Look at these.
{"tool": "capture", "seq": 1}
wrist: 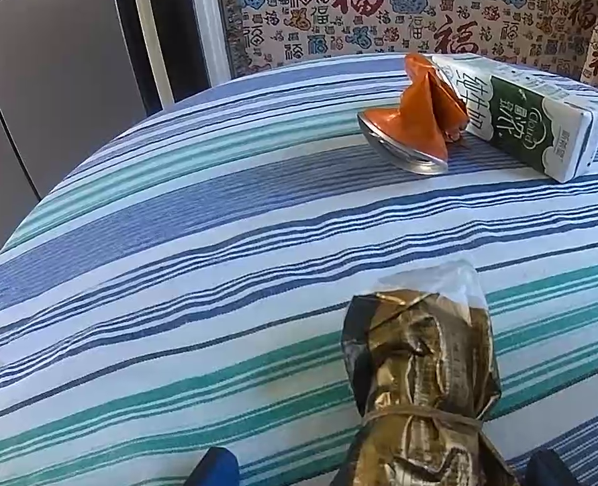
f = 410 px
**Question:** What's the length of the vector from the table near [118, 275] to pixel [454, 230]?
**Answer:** About 164 mm.

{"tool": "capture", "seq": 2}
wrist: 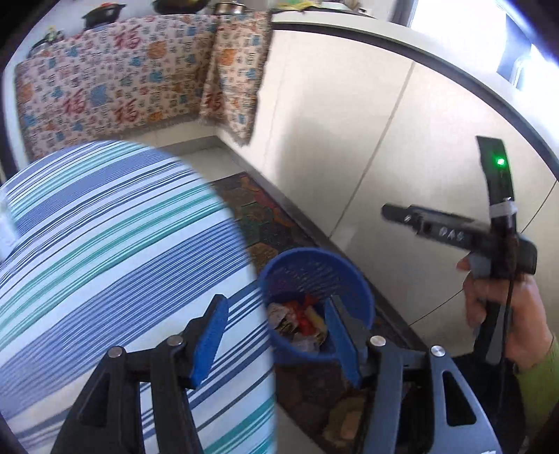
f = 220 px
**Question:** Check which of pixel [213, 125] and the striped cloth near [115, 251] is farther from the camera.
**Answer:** Looks like pixel [213, 125].

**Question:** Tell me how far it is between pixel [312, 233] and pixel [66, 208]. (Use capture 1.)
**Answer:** 192 mm or so.

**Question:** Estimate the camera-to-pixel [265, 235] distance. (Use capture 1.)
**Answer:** Close to 194 mm.

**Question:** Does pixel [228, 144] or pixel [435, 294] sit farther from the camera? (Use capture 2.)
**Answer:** Pixel [228, 144].

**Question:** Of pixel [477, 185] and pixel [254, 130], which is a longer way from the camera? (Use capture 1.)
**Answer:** Pixel [254, 130] is farther.

